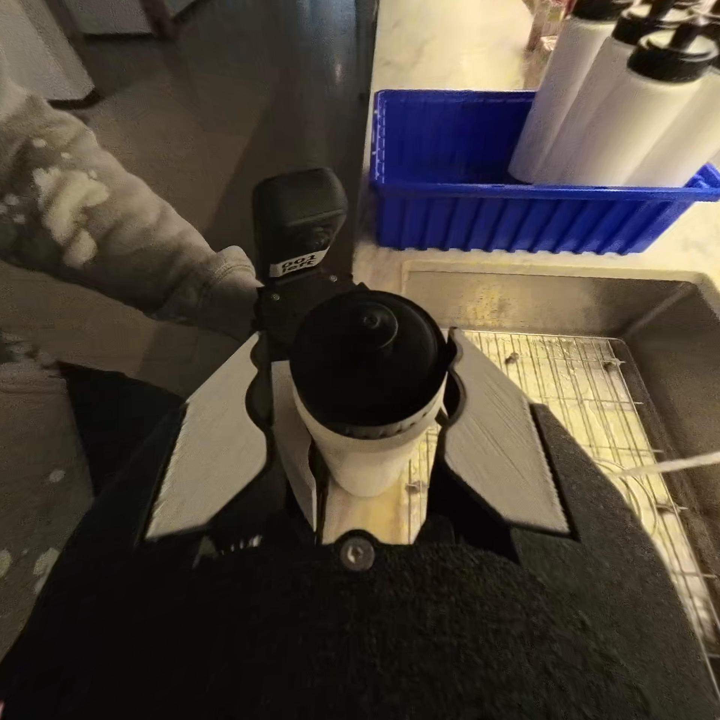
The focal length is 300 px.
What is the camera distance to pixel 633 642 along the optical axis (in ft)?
0.149

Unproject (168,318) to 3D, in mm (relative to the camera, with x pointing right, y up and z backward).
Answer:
(-185, 40, -291)

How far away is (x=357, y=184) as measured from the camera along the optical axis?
2032mm

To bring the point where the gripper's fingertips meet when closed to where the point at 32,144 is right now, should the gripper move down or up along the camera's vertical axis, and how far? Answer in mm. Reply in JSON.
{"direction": "up", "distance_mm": 140}

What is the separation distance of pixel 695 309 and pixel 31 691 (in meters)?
0.665

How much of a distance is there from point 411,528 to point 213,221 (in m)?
2.054

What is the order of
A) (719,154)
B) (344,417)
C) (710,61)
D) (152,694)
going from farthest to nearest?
(719,154), (710,61), (344,417), (152,694)

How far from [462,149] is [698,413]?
553 millimetres

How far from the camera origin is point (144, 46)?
347.0 centimetres

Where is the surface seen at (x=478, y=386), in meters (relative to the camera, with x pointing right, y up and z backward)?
(0.038, -0.008, -0.097)

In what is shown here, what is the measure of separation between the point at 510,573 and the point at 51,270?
370 mm

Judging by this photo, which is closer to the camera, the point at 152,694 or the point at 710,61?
the point at 152,694

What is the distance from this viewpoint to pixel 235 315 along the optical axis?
0.906ft

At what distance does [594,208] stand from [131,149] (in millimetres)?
3173

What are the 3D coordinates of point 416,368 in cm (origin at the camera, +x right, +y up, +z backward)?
(2.1, -0.3, -11.2)

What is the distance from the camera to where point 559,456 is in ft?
0.243

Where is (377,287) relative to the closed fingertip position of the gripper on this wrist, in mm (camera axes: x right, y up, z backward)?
(23, 85, -262)

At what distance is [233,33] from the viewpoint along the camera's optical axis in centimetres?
367.1

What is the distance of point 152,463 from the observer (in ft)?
0.235

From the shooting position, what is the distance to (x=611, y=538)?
0.191ft

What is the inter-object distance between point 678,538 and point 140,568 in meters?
0.625

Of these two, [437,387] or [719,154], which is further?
[719,154]

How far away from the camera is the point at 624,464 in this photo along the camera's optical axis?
45.8 cm

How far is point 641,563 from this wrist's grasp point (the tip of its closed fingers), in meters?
0.122

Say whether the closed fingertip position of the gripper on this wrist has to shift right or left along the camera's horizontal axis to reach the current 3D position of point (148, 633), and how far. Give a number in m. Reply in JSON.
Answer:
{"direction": "left", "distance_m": 0.030}

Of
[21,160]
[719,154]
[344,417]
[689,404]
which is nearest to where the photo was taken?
[344,417]

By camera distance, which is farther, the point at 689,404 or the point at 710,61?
the point at 689,404
